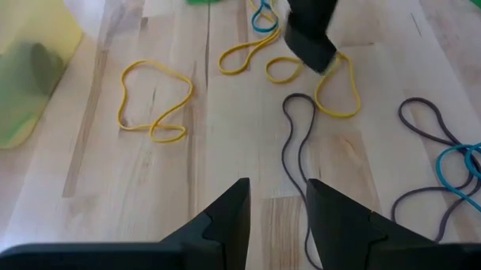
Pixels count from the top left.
<question>How much space is there between your fingertips and the yellow bin at (40, 27)? Answer in cm.</question>
<answer>31</answer>
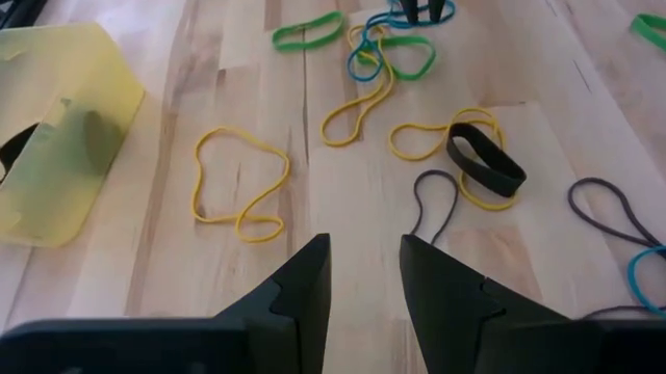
<question>How much space is there between your fingertips and the yellow bin at (70, 86)? Answer in cm.</question>
<answer>28</answer>
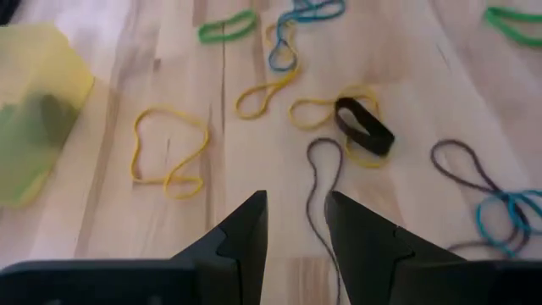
<question>How much space is there between your fingertips and the yellow bin at (46, 75)? Answer in cm.</question>
<answer>30</answer>
